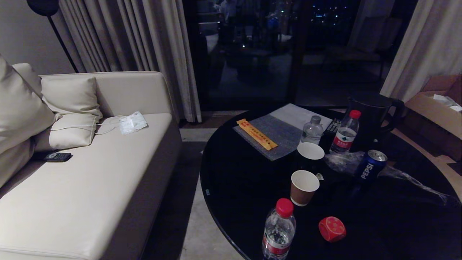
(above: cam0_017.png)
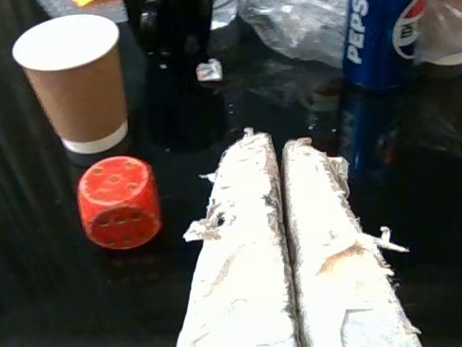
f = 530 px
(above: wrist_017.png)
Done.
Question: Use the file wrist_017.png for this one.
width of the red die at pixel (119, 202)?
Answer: 5.3 cm

